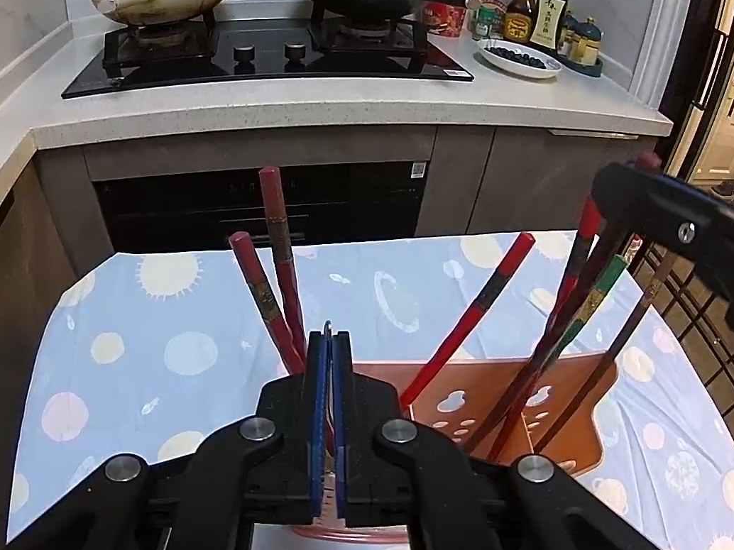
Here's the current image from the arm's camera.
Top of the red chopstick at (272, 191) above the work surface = 0.228 metres.
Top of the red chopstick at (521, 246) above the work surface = 0.211 metres.
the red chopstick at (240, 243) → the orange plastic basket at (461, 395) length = 0.152 metres.
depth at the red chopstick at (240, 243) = 0.167 metres.
